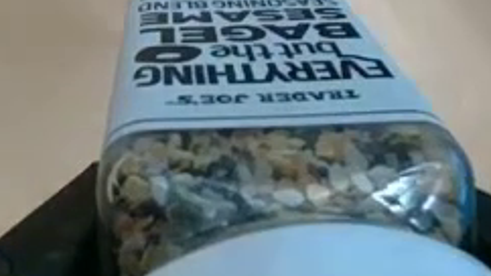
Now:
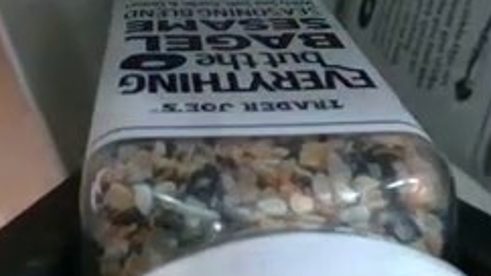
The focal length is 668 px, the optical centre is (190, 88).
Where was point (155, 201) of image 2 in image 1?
moved
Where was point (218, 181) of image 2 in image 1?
moved
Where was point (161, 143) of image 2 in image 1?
moved
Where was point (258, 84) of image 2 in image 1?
moved
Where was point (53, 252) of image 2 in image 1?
on the gripper
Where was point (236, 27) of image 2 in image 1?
moved
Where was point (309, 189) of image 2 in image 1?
moved
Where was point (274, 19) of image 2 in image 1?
moved
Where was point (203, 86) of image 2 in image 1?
moved
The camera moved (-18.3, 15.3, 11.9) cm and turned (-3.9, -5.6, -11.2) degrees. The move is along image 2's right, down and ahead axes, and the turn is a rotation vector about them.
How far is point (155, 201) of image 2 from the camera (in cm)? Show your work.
Same point in image 1: it moved, so can't triangulate
Depth ≈ 7.1 cm
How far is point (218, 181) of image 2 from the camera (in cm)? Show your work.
Same point in image 1: it moved, so can't triangulate
Depth ≈ 7.2 cm
